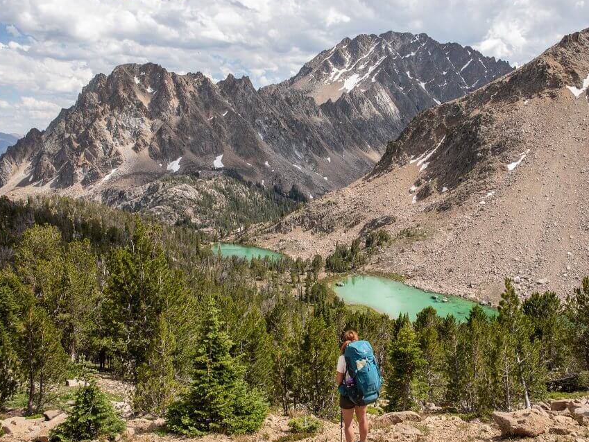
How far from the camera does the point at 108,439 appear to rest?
1700 centimetres

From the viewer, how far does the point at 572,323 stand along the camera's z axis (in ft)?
176

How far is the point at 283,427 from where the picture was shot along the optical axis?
684 inches

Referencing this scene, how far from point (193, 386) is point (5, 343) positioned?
1911 cm

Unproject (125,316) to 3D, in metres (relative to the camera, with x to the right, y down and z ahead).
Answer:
(-13.51, 7.61, 31.00)

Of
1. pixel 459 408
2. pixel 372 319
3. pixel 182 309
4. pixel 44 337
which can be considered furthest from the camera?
pixel 372 319

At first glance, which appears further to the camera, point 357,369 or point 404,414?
point 404,414

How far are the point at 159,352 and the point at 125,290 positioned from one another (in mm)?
6106

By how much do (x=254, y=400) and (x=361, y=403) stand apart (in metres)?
7.55

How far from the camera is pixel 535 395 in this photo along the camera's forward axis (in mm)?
40019

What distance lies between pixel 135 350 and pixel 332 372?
63.8 ft

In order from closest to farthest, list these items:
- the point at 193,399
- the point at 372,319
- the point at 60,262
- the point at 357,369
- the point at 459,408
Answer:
1. the point at 357,369
2. the point at 193,399
3. the point at 459,408
4. the point at 60,262
5. the point at 372,319

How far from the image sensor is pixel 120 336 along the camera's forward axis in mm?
31245

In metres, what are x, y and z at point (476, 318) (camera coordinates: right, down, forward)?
(26.27, 14.08, 56.76)

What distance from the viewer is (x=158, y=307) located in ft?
104

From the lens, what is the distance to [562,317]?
60655 millimetres

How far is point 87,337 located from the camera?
136 ft

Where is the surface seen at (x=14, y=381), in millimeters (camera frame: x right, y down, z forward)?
(-20144, 11567, 27871)

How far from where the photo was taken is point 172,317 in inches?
1303

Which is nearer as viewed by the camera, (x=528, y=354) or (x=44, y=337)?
(x=44, y=337)

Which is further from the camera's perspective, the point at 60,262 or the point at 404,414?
the point at 60,262

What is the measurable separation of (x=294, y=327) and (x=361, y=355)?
4352 centimetres

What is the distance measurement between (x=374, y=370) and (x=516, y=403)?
37102mm
